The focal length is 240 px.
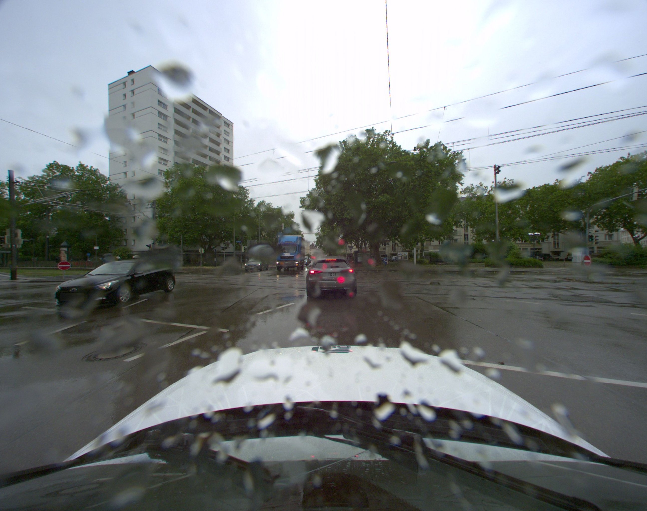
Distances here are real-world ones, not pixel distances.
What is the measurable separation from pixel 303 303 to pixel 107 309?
6334 mm

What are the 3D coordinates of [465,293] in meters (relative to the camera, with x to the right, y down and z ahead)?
(4.94, 1.41, 8.72)

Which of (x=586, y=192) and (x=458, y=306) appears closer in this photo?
(x=458, y=306)

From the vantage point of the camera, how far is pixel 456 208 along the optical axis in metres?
53.7

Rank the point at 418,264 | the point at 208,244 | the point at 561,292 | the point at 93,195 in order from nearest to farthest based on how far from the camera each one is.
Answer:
the point at 561,292
the point at 418,264
the point at 93,195
the point at 208,244

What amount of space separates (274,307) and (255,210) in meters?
50.1

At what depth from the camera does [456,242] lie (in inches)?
2980

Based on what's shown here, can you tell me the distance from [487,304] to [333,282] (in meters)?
4.46

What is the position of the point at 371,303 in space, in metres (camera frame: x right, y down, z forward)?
(1.32, 1.50, 7.40)

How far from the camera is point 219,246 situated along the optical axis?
6790 cm

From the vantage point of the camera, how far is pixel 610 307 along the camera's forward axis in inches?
242

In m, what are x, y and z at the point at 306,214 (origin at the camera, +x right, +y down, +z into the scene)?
(-3.21, -5.76, 36.07)

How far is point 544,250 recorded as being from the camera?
67227mm

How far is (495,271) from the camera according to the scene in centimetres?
2241

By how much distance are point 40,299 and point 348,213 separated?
25.8m

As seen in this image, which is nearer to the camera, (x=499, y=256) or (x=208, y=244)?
(x=499, y=256)

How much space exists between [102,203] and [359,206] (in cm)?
5823

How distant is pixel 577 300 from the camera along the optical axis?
7.20 meters

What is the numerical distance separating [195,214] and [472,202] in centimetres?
5670

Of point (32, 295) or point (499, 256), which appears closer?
point (32, 295)

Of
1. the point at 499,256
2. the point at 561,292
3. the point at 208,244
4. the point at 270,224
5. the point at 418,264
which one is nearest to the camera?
the point at 561,292

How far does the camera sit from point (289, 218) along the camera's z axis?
77951 mm

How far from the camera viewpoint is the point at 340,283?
7.91 m
